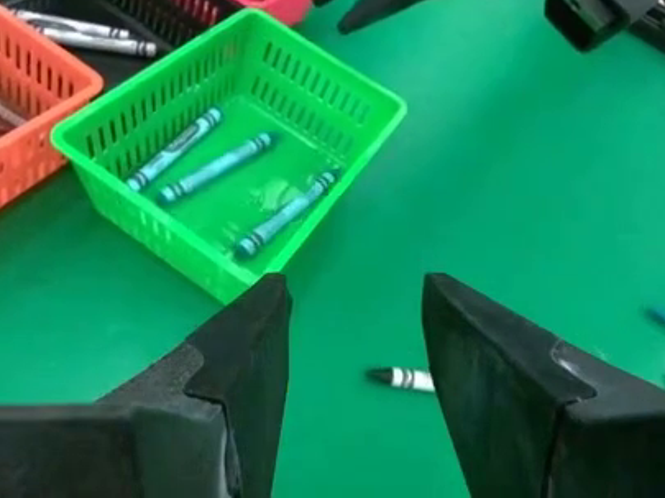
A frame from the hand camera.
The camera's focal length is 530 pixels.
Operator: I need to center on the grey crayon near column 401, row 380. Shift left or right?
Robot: right
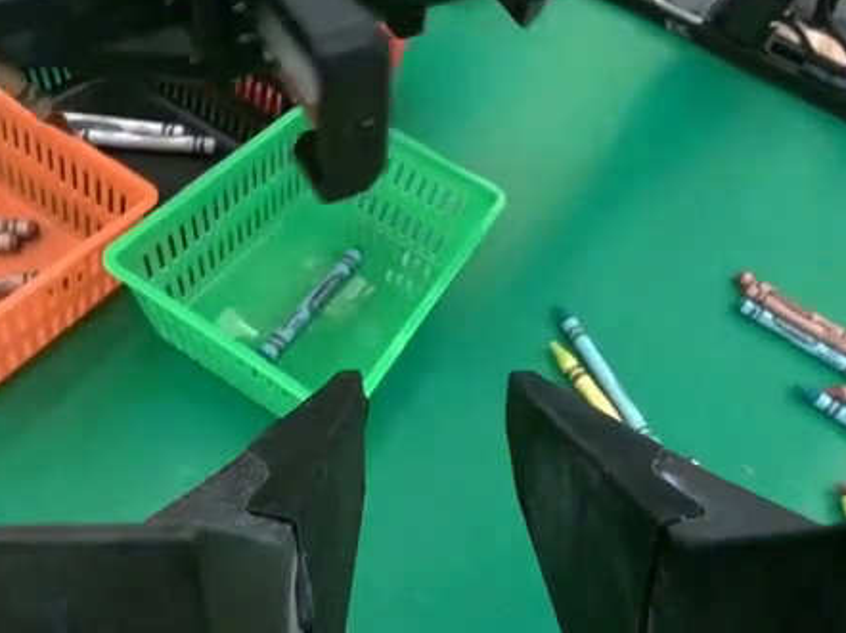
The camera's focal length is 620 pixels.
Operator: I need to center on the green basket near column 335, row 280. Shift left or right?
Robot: left
